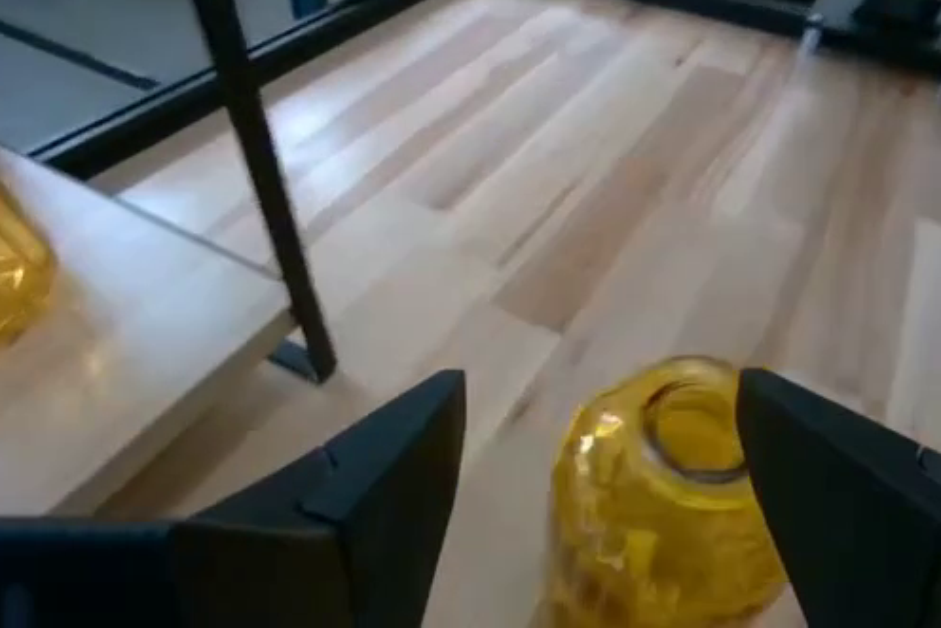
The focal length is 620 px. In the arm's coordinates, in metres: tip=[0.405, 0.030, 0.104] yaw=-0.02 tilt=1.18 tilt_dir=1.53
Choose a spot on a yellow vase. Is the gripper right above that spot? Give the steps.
Yellow vase: pixel (0, 264)
Spot straight below the gripper: (597, 480)
Gap right in the image: about -0.182 m
Gap up in the image: about 0.077 m
Image right, in the arm's axes = (cos(yaw), sin(yaw)) = (cos(-0.02), sin(-0.02)) = (1.000, -0.020)
Image up, in the arm's axes = (-sin(yaw), cos(yaw)) = (0.020, 1.000)
Move = gap right * image right + gap up * image up = -0.182 * (1.000, -0.020) + 0.077 * (0.020, 1.000) = (-0.180, 0.081) m
Goal = tip + move = (0.405, 0.030) + (-0.180, 0.081) = (0.225, 0.111) m
Distance to move = sqrt((-0.180)^2 + 0.081^2) = 0.197 m
Lined up (within 0.02 m)? 0.197 >= 0.02, so no
